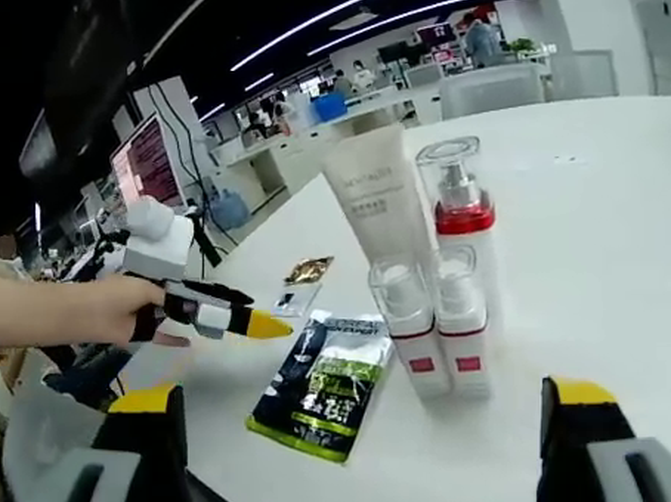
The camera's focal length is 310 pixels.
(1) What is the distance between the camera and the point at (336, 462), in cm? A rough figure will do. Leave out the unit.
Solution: 19
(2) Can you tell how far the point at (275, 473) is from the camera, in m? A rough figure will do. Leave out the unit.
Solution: 0.20
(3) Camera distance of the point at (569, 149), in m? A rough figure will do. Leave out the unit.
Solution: 0.44
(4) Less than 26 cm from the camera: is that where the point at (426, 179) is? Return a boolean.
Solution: True
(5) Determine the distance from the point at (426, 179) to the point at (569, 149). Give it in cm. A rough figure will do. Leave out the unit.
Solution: 49
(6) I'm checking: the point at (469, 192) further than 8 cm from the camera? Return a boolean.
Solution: True
